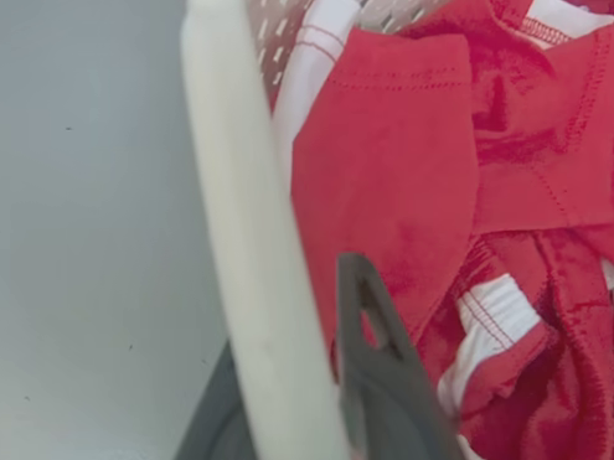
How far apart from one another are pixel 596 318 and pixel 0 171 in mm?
236

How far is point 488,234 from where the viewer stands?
0.709 feet

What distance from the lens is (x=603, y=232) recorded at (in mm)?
230

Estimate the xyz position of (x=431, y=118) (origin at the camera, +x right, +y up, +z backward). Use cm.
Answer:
(4.2, 3.8, -20.6)

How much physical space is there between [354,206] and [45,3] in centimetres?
16.0

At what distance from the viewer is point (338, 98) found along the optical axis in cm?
20.1

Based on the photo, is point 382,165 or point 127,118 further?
point 127,118

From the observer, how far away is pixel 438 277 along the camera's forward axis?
0.207 meters

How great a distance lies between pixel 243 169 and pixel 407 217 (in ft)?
0.421

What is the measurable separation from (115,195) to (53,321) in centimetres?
5.5

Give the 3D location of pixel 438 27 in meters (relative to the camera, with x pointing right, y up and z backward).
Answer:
(0.049, 0.075, -0.223)

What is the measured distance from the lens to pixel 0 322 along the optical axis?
23.6 centimetres

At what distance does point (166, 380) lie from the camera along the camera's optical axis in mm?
243

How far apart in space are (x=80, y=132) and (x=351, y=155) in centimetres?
11.8

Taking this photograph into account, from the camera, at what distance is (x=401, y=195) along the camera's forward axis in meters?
0.201

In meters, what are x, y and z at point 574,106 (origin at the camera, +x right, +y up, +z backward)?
(0.102, 0.048, -0.229)

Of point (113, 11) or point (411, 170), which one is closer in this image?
point (411, 170)

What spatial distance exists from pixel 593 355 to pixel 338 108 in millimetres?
123

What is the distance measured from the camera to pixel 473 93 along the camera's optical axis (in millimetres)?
223

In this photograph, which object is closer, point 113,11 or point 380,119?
point 380,119

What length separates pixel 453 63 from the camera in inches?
8.37
